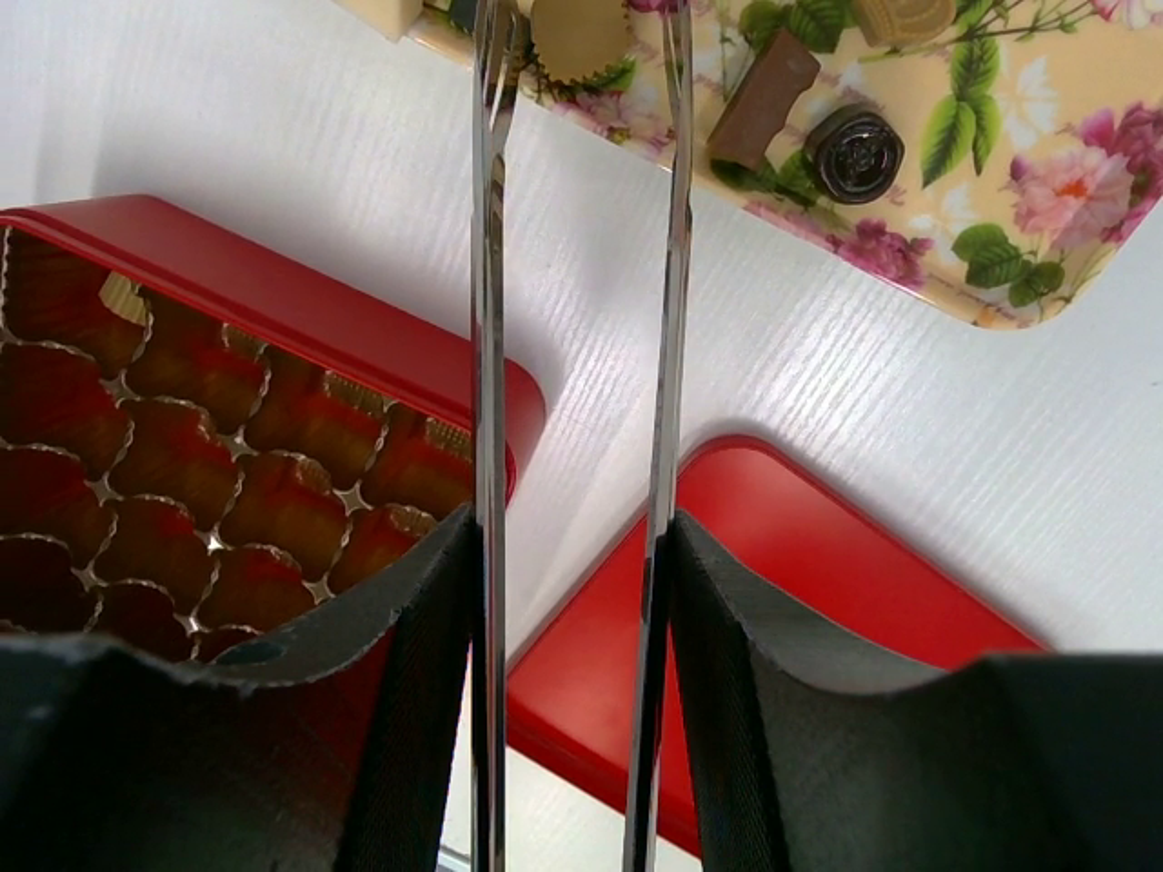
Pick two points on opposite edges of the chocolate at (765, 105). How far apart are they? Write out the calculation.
True size ≈ 1.6 cm
Endpoints: (738, 88), (786, 119)
Size in pixels = sqrt((786 - 738)^2 + (119 - 88)^2) = 57 px
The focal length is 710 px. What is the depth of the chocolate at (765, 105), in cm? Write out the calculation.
Distance from the camera = focal length * true size / size in pixels = 710 * 1.6 / 57 = 19.9 cm
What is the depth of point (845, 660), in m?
0.075
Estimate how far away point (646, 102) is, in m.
0.220
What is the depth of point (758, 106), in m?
0.202
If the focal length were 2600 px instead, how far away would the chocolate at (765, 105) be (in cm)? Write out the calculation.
Distance from the camera = focal length * true size / size in pixels = 2600 * 1.6 / 57 = 73.0 cm
